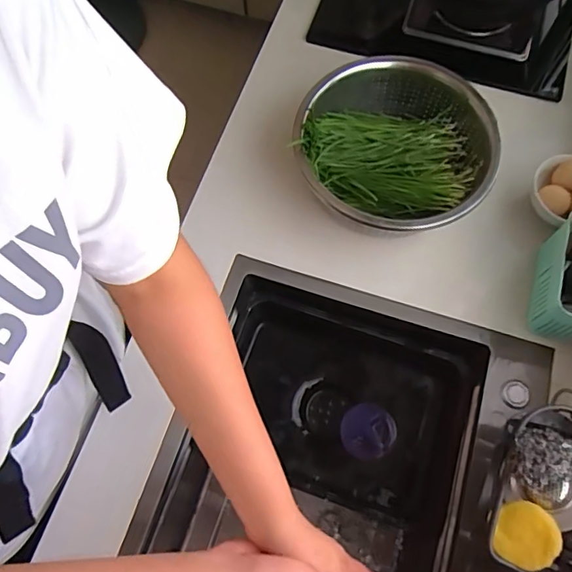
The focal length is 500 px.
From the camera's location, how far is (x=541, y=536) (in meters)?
0.476

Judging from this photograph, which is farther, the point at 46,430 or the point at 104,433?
the point at 104,433

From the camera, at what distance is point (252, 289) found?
771 millimetres

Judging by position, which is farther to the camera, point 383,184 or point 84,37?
point 383,184

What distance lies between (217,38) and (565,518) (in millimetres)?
1811

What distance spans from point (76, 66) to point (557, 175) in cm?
69.9

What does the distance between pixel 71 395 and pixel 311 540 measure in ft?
0.881

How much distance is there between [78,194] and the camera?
28.4cm

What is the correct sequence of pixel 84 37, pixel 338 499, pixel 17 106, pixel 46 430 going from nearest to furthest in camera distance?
pixel 17 106 → pixel 84 37 → pixel 46 430 → pixel 338 499

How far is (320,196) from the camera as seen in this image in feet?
2.103

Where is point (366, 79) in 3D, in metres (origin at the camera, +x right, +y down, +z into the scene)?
(0.124, -0.317, 0.764)

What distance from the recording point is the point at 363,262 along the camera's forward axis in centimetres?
72.6

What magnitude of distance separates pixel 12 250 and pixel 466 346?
60.0cm

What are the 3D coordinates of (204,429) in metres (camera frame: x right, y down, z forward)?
(-0.068, 0.120, 0.417)

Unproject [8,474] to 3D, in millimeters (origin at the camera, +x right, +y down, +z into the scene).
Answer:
(-232, 157, 417)

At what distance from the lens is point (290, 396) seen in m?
0.796

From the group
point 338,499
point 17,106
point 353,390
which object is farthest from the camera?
point 353,390

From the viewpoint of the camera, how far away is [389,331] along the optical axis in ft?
2.407

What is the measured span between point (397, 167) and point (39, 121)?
22.02 inches

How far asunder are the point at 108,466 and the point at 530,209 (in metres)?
0.691

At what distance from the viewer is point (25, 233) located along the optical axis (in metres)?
0.259

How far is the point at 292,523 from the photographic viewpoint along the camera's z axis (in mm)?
408

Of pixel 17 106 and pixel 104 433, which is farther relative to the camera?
pixel 104 433
